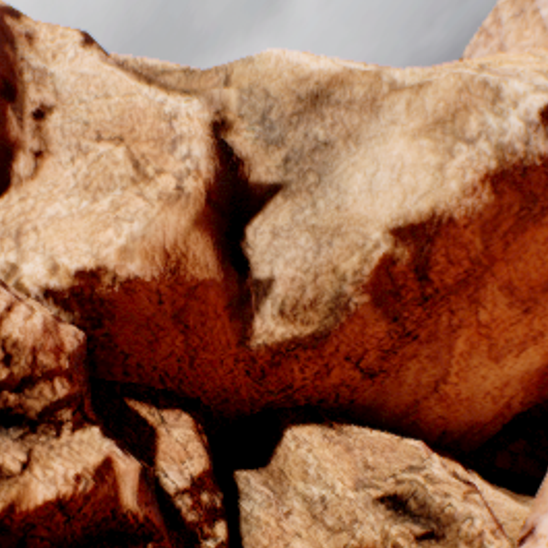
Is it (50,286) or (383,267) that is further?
(383,267)

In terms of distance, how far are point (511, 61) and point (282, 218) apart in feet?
24.0

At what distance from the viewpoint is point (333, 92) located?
8.88 m

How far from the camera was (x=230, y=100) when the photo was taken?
30.6ft

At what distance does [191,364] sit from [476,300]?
12.4ft

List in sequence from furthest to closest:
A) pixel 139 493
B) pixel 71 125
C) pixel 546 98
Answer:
pixel 71 125, pixel 546 98, pixel 139 493

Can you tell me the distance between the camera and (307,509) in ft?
28.8

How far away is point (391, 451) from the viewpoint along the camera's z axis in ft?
30.4

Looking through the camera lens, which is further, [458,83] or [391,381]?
[391,381]

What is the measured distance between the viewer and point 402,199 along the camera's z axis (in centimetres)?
827

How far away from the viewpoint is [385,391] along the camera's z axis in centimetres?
993

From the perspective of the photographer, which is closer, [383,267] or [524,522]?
[383,267]

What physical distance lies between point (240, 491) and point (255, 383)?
1.53m

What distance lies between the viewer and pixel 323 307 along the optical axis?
8723 millimetres

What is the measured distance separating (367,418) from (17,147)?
632 cm

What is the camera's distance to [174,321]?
829cm

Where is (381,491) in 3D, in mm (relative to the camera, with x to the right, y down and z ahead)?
(1439, 2962, 8833)

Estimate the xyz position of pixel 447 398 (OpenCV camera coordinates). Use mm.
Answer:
(2527, 1897, 10047)

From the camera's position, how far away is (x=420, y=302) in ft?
29.0

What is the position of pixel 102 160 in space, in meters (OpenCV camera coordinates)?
(-2.20, -1.38, 8.53)

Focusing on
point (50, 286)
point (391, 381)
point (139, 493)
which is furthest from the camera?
point (391, 381)

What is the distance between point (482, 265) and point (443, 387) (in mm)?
2125

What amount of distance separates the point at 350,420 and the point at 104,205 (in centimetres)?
472
